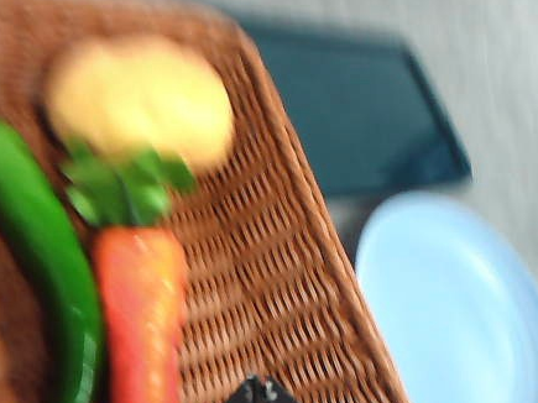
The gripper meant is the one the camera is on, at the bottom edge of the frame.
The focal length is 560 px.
what correction lines the end effector up with the potato? horizontal and vertical
(in meters) Digits only. Count left and down as positive.

[+0.055, -0.060]

Looking at the image, is the pepper situated on the gripper's left or right?

left

Please report the distance between the lens and the pepper. (in meters) Digits only.

0.241

Project the fingertip-to-potato vector onto the approach axis: how long is it in meters? Digits only.

0.161

